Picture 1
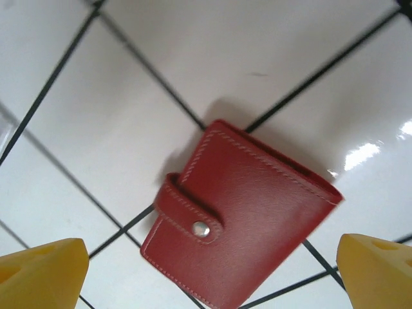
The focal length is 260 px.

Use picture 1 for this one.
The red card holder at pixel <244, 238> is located 4.9 cm from the end effector's fingertips.
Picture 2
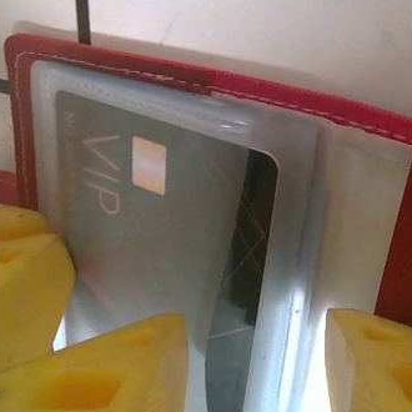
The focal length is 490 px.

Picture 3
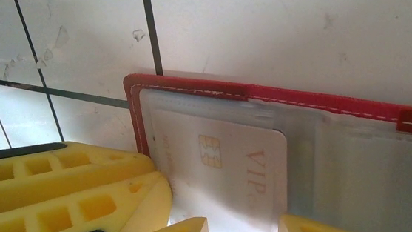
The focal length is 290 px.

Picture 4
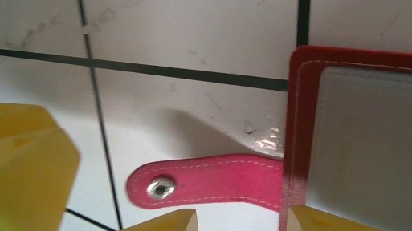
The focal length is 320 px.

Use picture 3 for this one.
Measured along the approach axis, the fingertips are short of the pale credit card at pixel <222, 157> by 1.4 cm.
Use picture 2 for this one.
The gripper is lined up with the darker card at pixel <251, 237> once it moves 0.1 cm to the left and 1.8 cm up.
